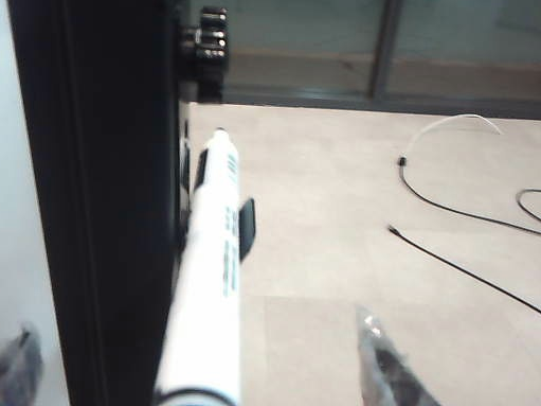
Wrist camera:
The gap between the jaw tips and the black clamp knob at (205, 40) is about 6.1 cm.
